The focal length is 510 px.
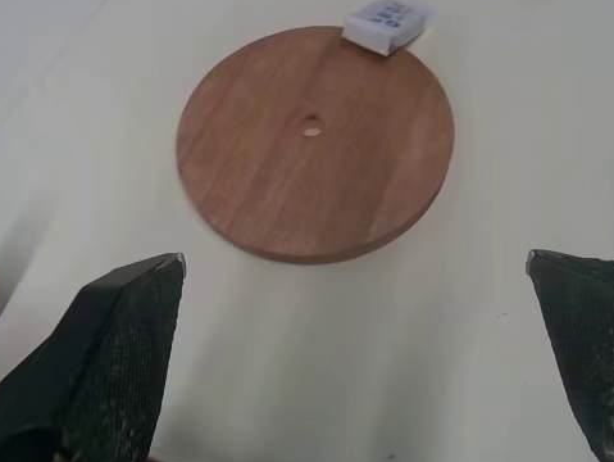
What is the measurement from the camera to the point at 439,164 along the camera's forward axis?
242 mm

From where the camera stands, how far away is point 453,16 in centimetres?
29.1

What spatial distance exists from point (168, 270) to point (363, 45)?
217 mm

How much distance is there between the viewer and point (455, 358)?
21.3 centimetres

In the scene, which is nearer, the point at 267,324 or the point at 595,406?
the point at 595,406

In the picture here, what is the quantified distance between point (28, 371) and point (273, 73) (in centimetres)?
23.6

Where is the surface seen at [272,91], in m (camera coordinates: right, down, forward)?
(-0.018, -0.074, 0.270)

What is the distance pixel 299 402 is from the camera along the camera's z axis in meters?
0.214

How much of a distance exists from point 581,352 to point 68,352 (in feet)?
0.256

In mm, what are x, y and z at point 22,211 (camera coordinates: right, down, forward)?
(-150, -10, 268)

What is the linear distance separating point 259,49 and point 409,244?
140mm

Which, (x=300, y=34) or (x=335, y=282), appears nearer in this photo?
(x=335, y=282)

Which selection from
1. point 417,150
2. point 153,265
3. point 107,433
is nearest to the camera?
point 107,433

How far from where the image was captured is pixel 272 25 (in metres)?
0.302

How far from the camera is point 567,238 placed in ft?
0.752

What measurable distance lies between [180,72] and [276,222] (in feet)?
0.396

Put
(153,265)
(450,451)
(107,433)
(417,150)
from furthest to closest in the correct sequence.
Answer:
(417,150) > (450,451) > (153,265) > (107,433)

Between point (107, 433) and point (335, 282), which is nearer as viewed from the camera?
point (107, 433)

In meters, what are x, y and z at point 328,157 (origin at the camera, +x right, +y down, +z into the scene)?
(0.011, -0.036, 0.249)

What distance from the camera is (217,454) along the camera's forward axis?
0.208m

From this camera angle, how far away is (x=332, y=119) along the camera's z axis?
25.8 centimetres

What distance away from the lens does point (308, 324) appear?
22.6cm

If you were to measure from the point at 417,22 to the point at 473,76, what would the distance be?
0.044m
